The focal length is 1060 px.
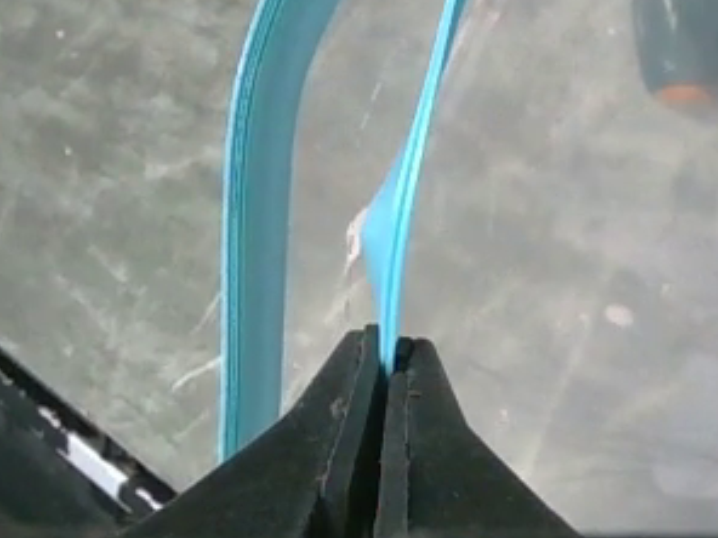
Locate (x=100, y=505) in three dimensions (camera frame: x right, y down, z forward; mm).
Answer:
(-92, 85, 389)

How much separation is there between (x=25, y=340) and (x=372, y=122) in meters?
0.166

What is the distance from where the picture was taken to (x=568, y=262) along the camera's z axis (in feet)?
1.004

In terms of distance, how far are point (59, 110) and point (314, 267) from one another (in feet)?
0.412

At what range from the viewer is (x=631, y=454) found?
11.73 inches

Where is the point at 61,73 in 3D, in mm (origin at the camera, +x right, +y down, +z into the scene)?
(-111, -73, 398)

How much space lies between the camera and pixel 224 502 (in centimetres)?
8.7

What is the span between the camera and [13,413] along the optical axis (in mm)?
409

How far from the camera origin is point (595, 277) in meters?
0.302

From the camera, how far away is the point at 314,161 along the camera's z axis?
1.137 feet

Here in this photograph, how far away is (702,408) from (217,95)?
0.191 m

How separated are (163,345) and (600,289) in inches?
6.25

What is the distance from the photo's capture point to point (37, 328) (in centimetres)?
40.5

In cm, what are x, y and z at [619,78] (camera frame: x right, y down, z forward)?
(7.5, -5.5, 29.7)

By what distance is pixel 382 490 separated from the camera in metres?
0.091

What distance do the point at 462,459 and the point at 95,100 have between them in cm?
32.4

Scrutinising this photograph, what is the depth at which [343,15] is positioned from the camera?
0.340 metres
